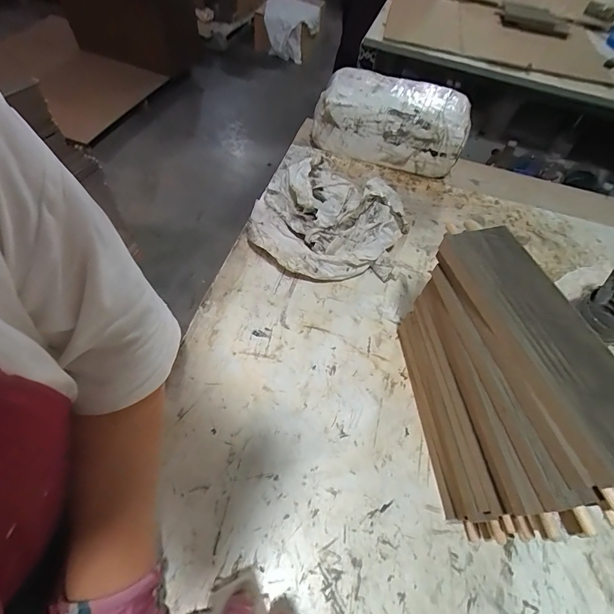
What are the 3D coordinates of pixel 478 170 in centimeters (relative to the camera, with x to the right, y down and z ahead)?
(30.9, -24.7, 65.4)

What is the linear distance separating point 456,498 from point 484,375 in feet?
0.403

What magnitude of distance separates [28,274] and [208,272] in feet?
5.110

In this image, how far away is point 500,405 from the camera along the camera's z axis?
27.2 cm

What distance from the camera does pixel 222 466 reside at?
349 millimetres

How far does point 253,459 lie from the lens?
1.165 feet

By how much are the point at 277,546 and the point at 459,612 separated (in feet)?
0.530

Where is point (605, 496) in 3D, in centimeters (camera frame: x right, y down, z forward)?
(18.8, 11.9, 22.8)

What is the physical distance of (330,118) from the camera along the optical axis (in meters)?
0.632

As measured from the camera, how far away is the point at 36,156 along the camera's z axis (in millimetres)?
183

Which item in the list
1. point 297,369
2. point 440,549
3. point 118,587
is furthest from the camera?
point 297,369

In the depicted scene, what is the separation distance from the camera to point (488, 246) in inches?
11.90

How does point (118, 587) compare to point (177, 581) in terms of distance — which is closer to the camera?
point (118, 587)

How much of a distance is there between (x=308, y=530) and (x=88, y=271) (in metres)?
0.281

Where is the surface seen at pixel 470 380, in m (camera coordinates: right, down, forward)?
(0.135, 0.061, 0.298)

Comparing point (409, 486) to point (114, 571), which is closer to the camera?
point (114, 571)

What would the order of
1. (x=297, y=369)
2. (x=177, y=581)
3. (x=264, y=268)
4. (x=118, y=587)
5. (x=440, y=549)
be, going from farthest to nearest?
(x=264, y=268)
(x=297, y=369)
(x=440, y=549)
(x=177, y=581)
(x=118, y=587)

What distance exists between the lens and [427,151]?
59.7 cm

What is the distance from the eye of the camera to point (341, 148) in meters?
0.655

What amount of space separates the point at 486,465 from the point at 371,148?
52.7 centimetres

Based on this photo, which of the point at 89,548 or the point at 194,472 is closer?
the point at 89,548

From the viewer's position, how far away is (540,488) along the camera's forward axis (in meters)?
0.243

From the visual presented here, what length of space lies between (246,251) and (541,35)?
106.9 centimetres
